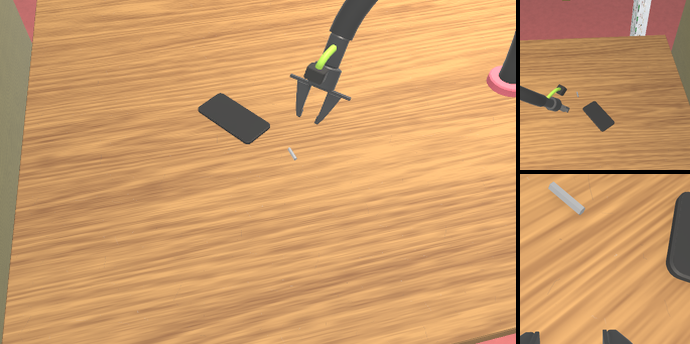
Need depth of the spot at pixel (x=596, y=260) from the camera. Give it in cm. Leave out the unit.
13.2
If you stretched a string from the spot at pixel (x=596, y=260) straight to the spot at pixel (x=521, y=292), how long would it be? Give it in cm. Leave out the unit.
5.2
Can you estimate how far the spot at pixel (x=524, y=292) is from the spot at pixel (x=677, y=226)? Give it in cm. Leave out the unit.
11.5
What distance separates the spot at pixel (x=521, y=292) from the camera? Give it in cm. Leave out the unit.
11.5
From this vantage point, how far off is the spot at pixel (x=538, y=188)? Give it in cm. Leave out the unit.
14.3
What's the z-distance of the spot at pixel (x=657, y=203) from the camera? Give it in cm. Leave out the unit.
16.1
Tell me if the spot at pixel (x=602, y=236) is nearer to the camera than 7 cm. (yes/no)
No.
